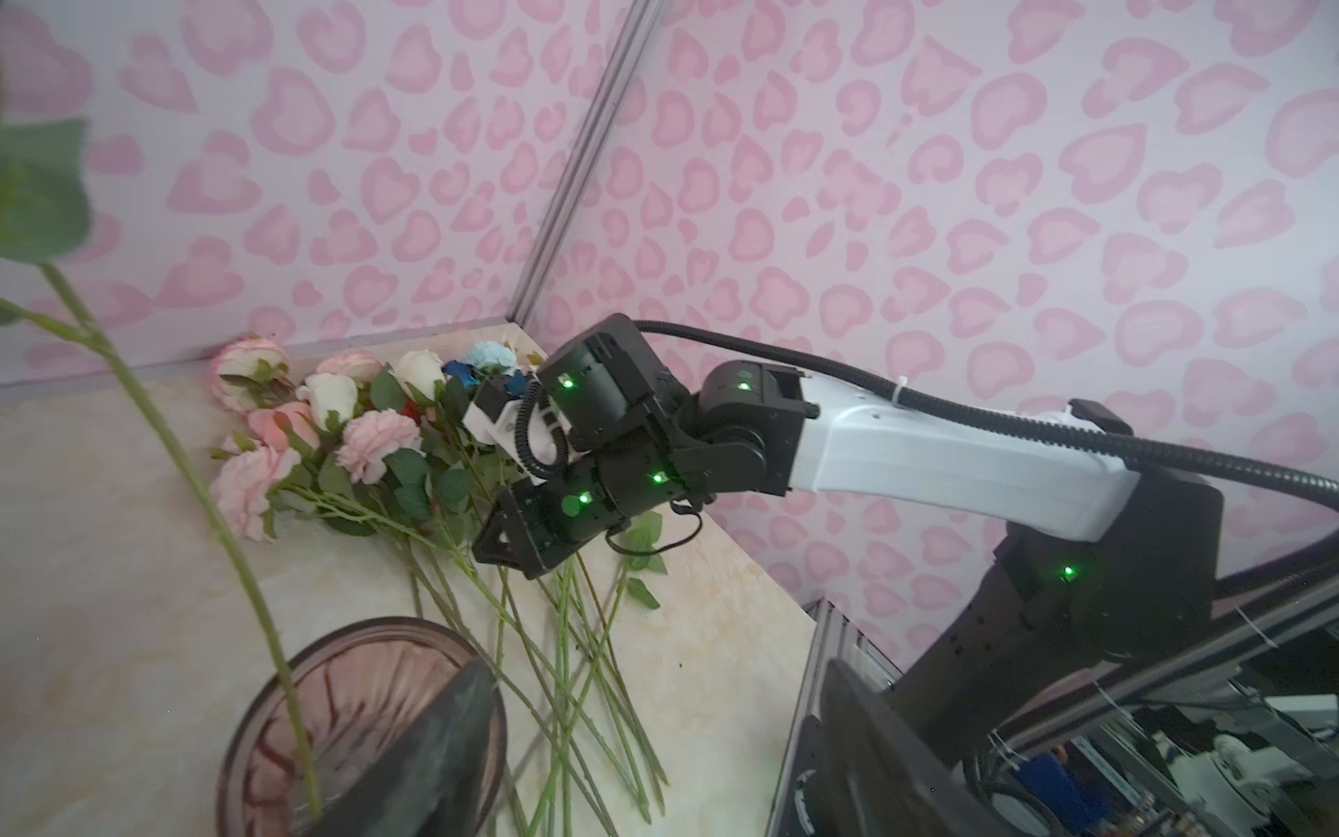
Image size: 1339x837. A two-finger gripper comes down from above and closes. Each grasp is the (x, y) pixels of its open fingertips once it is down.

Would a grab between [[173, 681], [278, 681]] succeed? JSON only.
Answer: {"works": false, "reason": "off_balance"}

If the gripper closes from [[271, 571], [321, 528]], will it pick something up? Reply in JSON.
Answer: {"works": false, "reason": "misses"}

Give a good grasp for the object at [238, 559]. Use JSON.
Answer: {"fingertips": [[229, 619], [280, 601]]}

